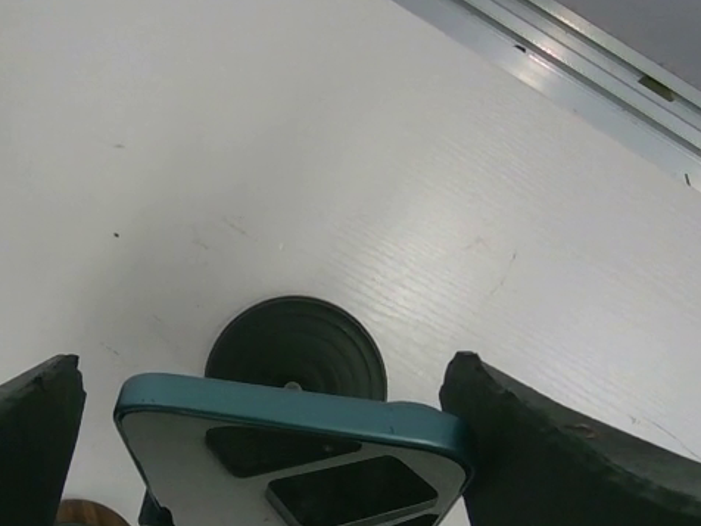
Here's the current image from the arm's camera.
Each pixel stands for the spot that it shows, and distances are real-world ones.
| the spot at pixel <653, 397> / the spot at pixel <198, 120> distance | 332 mm |
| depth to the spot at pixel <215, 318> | 396 mm |
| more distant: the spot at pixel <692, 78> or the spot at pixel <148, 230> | the spot at pixel <692, 78> |
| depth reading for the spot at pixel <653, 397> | 411 mm |
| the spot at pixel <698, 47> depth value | 445 mm |
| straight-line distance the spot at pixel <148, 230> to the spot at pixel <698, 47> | 374 mm |
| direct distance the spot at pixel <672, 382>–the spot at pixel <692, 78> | 203 mm |
